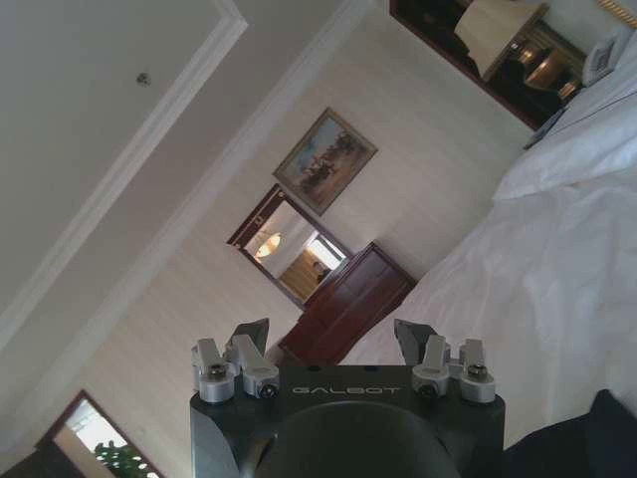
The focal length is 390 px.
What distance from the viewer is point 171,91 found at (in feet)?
8.973

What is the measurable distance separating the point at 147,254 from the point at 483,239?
11.582 feet

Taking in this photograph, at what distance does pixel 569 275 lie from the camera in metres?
0.537

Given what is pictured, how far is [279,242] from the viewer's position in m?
3.690

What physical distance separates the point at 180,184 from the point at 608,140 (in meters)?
3.318

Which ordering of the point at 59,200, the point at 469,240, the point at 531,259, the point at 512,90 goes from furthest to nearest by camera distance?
the point at 512,90, the point at 59,200, the point at 469,240, the point at 531,259

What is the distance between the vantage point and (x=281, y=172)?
12.054ft

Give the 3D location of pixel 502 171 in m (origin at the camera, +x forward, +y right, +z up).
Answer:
(3.295, 1.589, 0.592)

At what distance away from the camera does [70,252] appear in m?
2.970

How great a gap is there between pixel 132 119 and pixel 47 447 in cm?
393.0

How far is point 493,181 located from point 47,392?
502.9 cm

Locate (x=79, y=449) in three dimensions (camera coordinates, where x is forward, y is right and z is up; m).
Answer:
(4.347, -2.650, -2.343)

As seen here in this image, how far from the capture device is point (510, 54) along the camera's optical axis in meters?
2.179

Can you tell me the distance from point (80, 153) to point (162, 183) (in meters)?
0.831

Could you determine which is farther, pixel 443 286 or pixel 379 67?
pixel 379 67

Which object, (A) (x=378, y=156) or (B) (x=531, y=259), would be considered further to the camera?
(A) (x=378, y=156)

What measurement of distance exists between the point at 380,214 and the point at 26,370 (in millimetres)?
3714

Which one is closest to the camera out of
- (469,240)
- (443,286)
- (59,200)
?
(443,286)

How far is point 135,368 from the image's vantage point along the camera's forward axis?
4.051m

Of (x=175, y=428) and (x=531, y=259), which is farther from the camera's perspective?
(x=175, y=428)

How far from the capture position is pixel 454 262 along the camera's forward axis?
1.278 meters

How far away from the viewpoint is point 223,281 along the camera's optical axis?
383.6 cm

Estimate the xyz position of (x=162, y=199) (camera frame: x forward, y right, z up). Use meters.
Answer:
(3.457, -1.349, 0.372)
